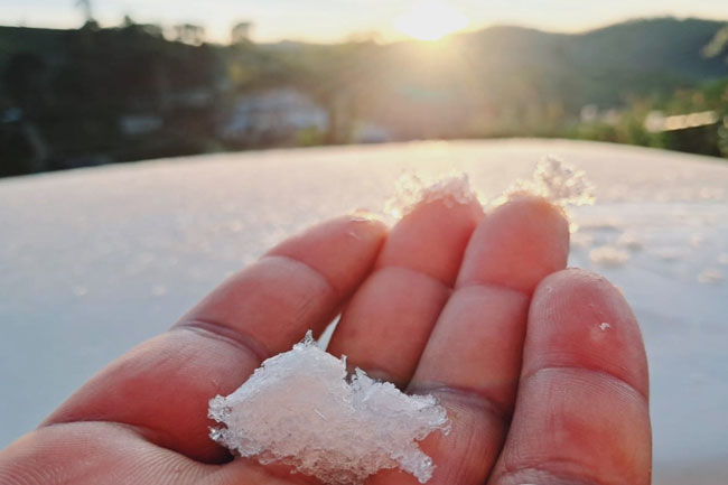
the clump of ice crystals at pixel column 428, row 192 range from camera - 0.138 m
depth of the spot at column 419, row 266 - 0.129 m
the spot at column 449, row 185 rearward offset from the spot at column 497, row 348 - 0.026 m
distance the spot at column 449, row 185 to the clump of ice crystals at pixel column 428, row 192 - 0.004 m
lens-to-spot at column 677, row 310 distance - 0.147 m
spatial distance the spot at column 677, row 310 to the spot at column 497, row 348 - 0.051 m
